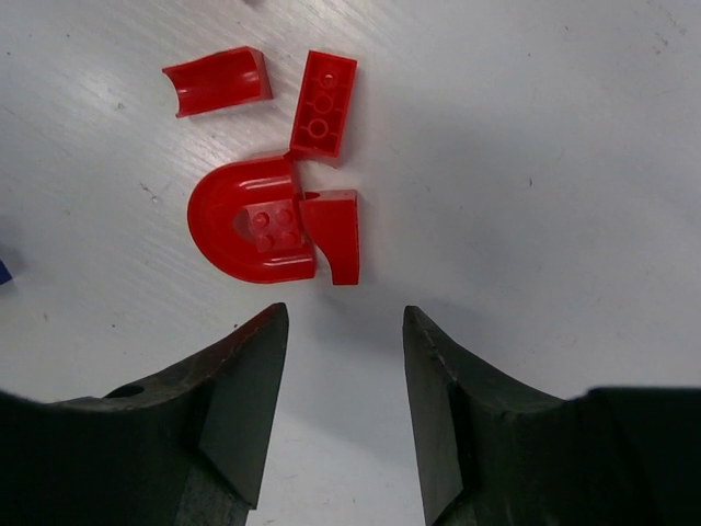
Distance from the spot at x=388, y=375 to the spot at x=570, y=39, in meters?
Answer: 0.142
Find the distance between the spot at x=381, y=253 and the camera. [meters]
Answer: 0.166
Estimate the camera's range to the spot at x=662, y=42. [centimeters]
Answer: 13.6
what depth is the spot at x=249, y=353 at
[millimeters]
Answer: 102
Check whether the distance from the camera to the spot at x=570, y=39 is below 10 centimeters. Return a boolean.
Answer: False
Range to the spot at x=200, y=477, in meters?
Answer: 0.073
